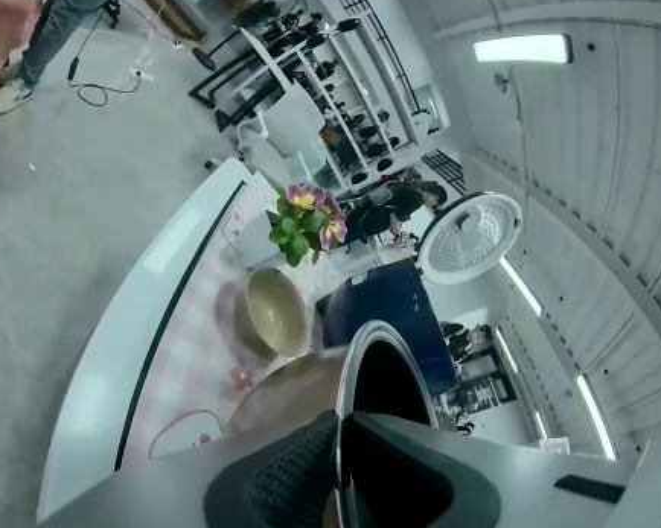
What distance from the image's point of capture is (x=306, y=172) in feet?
6.03

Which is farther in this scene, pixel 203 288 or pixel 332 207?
pixel 332 207

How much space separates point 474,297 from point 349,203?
12.359 feet

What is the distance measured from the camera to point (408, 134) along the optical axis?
130.65 inches

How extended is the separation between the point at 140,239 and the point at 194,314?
1.08 meters

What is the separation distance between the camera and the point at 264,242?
305mm

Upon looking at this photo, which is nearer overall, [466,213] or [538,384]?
[466,213]

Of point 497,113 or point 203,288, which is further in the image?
point 497,113

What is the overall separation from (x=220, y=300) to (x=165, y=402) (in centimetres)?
12.9

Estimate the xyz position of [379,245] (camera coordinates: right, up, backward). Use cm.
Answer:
(51.8, 19.9, -240.5)

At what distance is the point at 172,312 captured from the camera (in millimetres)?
193

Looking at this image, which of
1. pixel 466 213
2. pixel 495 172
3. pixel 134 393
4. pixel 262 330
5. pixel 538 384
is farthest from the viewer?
pixel 538 384

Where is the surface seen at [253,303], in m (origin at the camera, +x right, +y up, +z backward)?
(-0.101, -0.050, -0.291)

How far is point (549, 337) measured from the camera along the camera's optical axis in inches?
104.07

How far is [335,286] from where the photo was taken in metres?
0.62

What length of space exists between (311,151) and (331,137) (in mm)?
441

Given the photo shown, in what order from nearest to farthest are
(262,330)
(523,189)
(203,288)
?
1. (203,288)
2. (262,330)
3. (523,189)

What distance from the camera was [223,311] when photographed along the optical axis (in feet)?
0.82

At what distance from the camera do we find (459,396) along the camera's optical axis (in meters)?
3.96

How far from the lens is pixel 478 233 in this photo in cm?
47.4

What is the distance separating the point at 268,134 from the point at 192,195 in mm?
1662

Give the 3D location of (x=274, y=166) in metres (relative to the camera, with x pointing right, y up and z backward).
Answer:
(-0.405, 0.721, -1.648)

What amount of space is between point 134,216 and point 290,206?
1.16 metres
